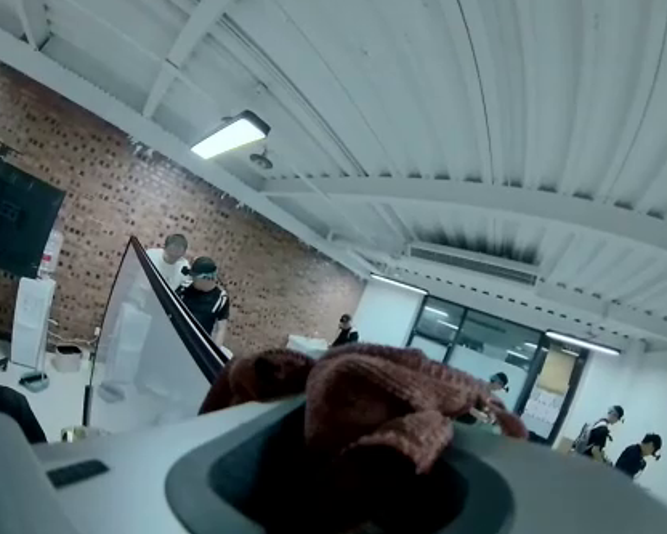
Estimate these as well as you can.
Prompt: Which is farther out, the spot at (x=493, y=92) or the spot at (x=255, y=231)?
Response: spot at (x=255, y=231)

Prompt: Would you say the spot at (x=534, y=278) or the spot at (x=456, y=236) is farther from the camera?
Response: spot at (x=456, y=236)

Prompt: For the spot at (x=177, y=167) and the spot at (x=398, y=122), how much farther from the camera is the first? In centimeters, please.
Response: 100

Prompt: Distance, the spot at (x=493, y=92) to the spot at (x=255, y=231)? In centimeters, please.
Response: 299

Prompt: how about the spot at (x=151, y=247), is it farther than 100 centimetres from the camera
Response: Yes.

